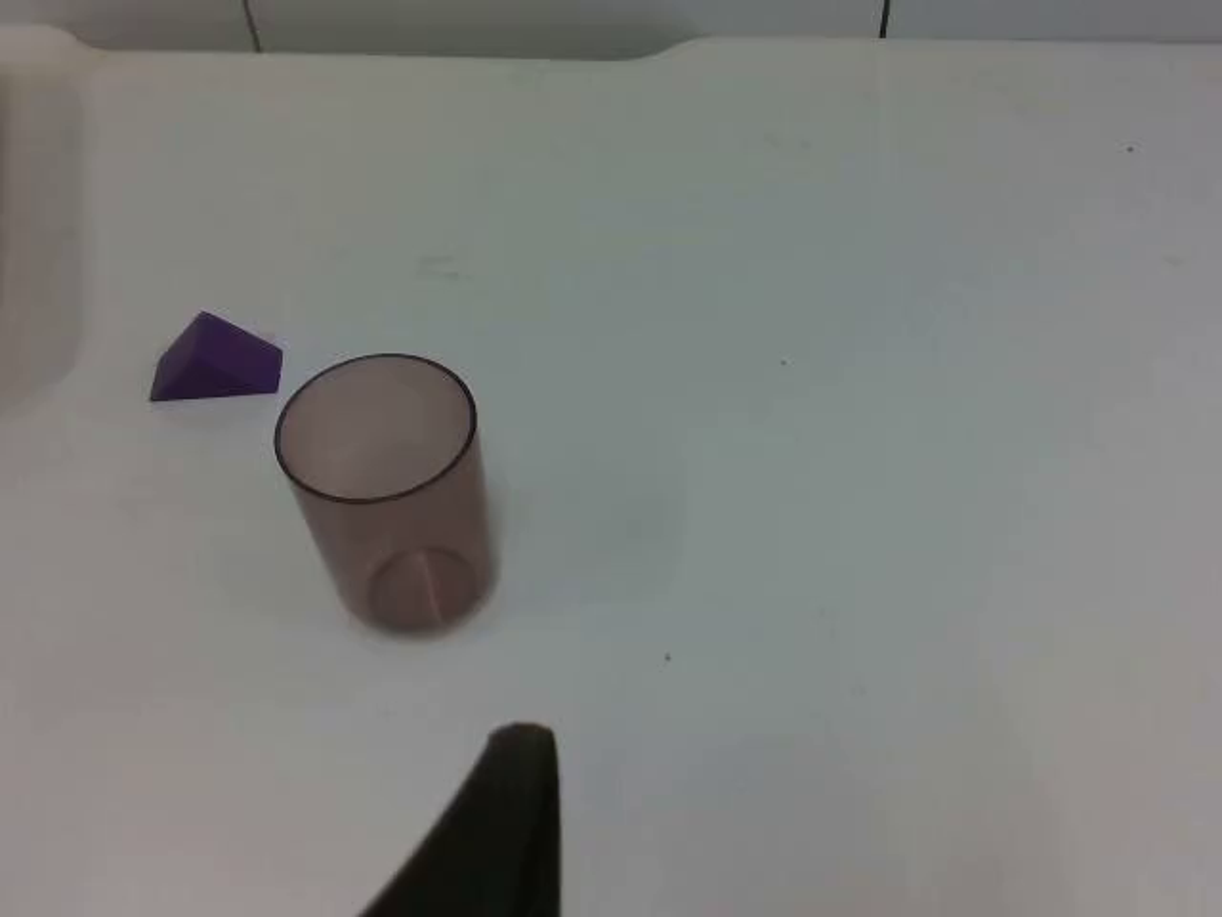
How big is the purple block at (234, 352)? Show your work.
Physical size ≈ 5.4 cm
Opposite edges: (160, 358), (280, 349)
Size in the image = √((280 − 160)² + (358 − 349)²) = 120 px
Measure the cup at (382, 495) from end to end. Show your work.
Physical size ≈ 10.5 cm
Opposite edges: (367, 355), (397, 628)
Size in the image = √((397 − 367)² + (628 − 355)²) = 275 px
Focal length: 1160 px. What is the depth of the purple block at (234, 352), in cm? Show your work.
Depth = focal length × physical size / size in the image = 1160 × 5.4 / 120 = 52.2 cm
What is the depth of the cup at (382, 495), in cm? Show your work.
Depth = focal length × physical size / size in the image = 1160 × 10.5 / 275 = 44.3 cm
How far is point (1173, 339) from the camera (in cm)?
54.8
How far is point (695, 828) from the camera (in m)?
0.400
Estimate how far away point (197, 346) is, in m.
0.528
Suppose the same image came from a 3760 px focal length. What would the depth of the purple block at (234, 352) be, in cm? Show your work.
Depth = focal length × physical size / size in the image = 3760 × 5.4 / 120 = 169.2 cm
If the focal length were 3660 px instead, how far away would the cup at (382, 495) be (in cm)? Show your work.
Depth = focal length × physical size / size in the image = 3660 × 10.5 / 275 = 139.7 cm
